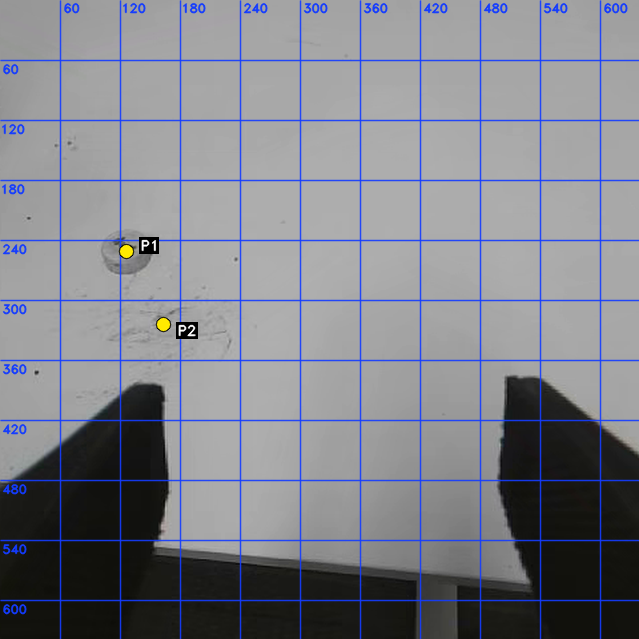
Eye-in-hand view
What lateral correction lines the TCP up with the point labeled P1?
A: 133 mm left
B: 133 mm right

A

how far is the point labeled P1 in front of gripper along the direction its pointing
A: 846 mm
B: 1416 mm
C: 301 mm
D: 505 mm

C

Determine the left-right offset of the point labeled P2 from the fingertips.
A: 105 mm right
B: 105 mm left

B

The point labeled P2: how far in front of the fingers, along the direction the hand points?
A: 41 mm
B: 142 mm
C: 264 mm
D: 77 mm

C

